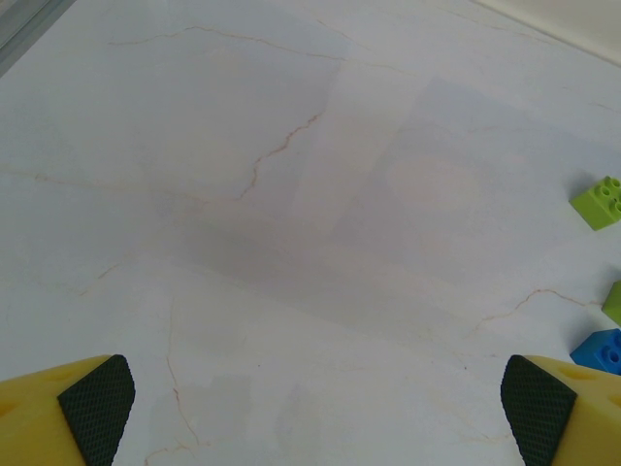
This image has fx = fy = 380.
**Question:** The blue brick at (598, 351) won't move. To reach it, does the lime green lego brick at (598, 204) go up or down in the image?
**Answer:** down

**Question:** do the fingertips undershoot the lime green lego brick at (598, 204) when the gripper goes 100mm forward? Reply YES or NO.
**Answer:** YES

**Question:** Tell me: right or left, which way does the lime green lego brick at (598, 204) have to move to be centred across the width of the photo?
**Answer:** left

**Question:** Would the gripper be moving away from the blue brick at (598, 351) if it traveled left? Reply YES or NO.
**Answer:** YES

